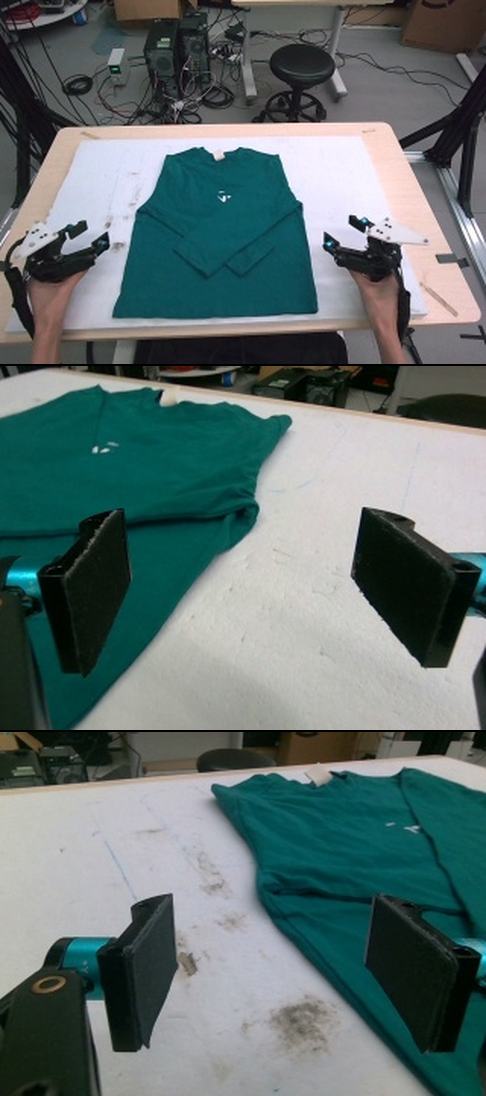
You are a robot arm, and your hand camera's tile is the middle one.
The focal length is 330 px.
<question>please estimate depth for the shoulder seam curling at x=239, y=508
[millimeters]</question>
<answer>235</answer>
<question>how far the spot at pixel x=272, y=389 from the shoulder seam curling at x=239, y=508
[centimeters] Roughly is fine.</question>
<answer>139</answer>
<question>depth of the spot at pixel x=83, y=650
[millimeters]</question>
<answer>76</answer>
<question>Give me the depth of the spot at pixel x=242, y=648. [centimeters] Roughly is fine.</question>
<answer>16</answer>
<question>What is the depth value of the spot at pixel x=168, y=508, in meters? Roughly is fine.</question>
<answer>0.22</answer>
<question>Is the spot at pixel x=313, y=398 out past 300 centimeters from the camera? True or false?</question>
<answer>false</answer>
